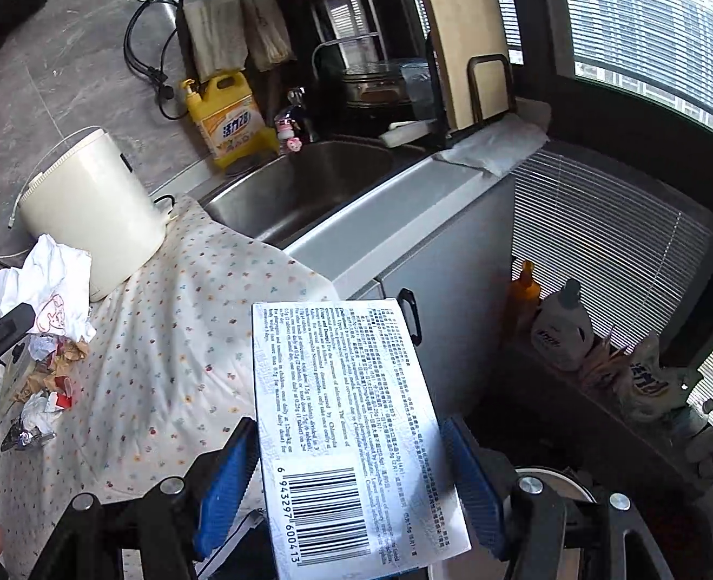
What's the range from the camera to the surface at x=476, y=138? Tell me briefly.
Looks like 48.5cm.
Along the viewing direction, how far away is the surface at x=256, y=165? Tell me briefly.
That's 65.6cm.
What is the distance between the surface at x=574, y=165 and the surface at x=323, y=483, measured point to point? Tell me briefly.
68.9cm
